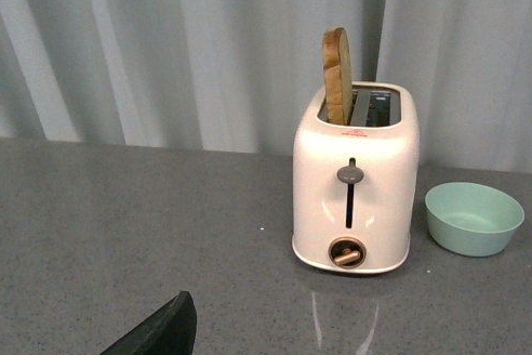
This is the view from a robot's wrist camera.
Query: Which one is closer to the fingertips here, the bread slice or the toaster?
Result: The toaster
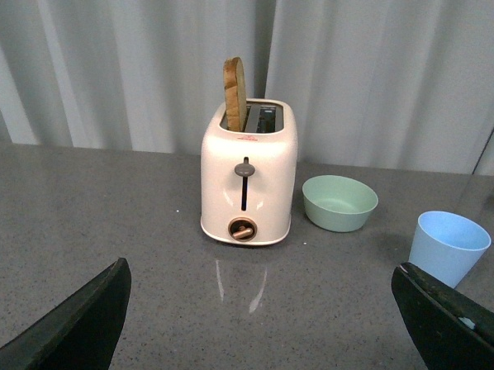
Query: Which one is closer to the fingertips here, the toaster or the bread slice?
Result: The toaster
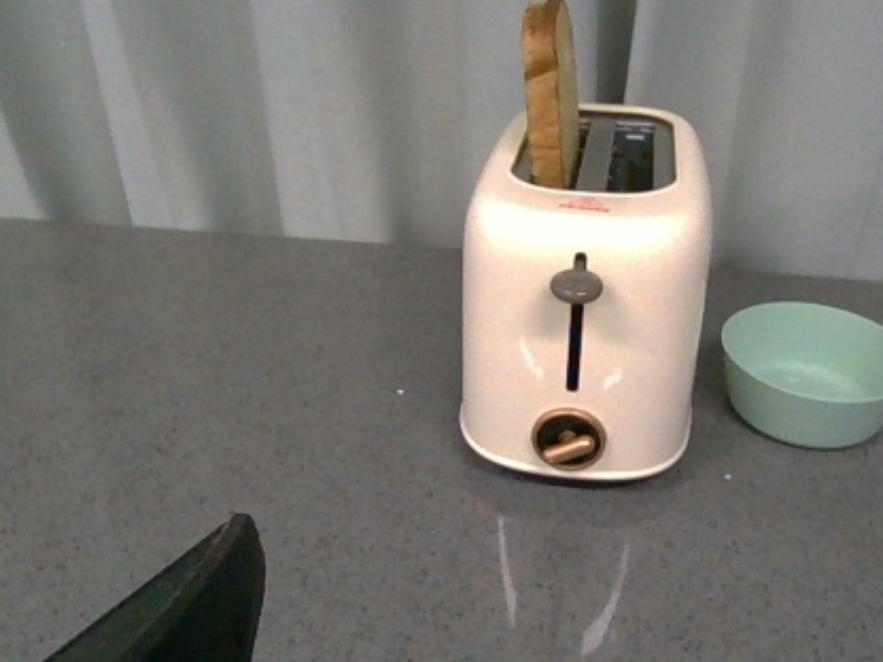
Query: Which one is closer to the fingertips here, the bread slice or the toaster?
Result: The toaster
